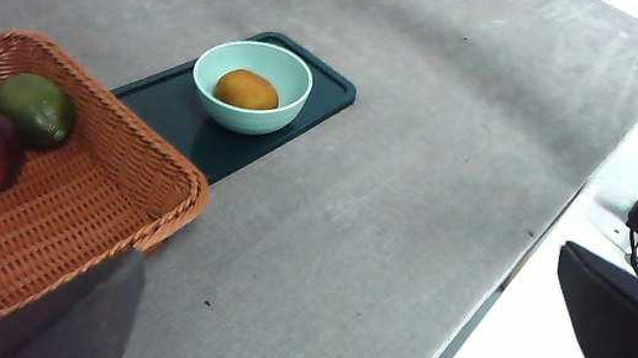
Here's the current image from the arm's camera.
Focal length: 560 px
the orange-brown fruit @ (247, 89) len:
6.5 cm
the green fruit @ (37, 108) longest dimension:
7.7 cm
est. distance the green fruit @ (37, 108) to the mint-green bowl @ (273, 115):
20.5 cm
the mint-green bowl @ (273, 115) distance from lens:
55.8 cm
